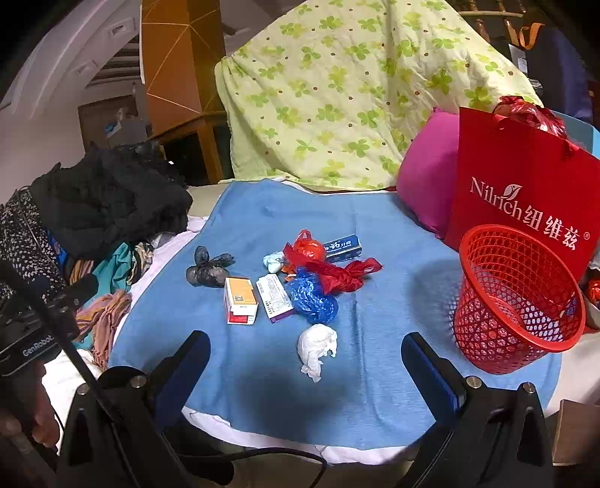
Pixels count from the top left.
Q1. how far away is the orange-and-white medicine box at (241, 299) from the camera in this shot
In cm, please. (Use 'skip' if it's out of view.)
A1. about 38 cm

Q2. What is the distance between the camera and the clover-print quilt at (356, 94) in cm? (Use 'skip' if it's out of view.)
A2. about 85 cm

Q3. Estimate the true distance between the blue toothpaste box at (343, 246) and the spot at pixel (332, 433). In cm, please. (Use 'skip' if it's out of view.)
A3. about 34 cm

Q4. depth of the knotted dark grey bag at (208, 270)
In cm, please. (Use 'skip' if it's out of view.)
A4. about 46 cm

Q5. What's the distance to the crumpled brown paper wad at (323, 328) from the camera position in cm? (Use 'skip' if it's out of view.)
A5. skip

